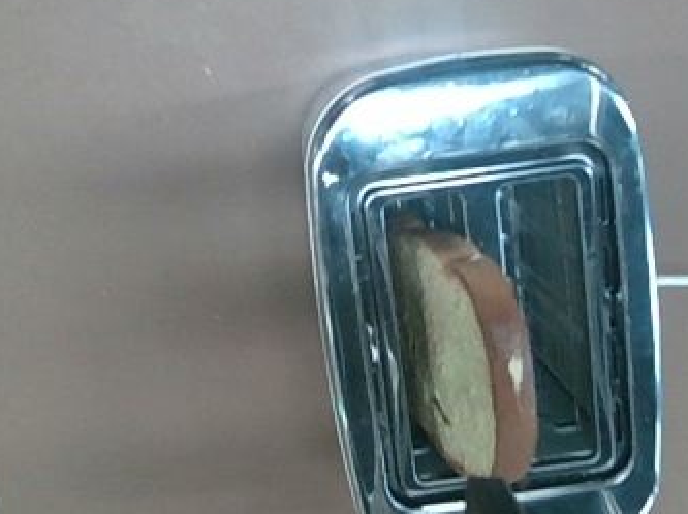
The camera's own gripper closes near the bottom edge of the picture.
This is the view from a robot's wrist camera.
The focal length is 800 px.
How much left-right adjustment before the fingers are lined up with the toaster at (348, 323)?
40 mm right
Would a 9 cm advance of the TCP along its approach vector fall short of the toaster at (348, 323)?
Yep
